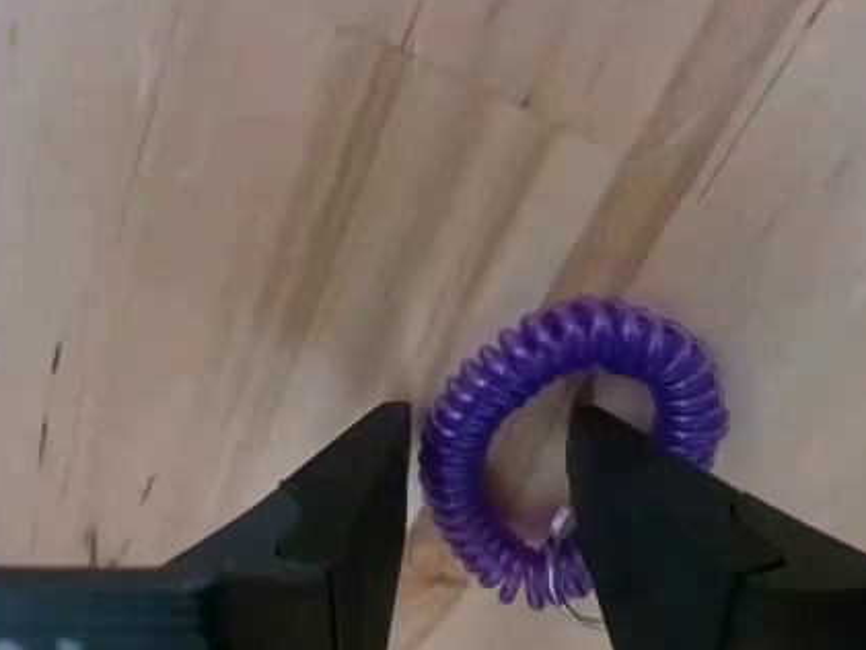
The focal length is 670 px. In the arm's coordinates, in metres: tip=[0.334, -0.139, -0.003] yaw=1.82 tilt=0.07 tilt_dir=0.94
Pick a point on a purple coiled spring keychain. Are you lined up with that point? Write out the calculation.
Purple coiled spring keychain: pixel (461, 439)
Spot straight below the gripper: (501, 439)
Error right in the picture ≈ -0.007 m
Error up in the picture ≈ 0.007 m
Picture right, in the arm's axes = (cos(yaw), sin(yaw)) = (cos(1.82), sin(1.82)) = (-0.247, 0.969)
Picture up, in the arm's axes = (-sin(yaw), cos(yaw)) = (-0.969, -0.247)
Move = error right × picture right + error up × picture up = -0.007 × (-0.247, 0.969) + 0.007 × (-0.969, -0.247) = (-0.005, -0.009) m
Goal = tip + move = (0.334, -0.139) + (-0.005, -0.009) = (0.329, -0.148) m
Distance to move = √((-0.005)² + (-0.009)²) = 0.010 m
Lined up (within 0.02 m)? 0.010 < 0.02, so yes
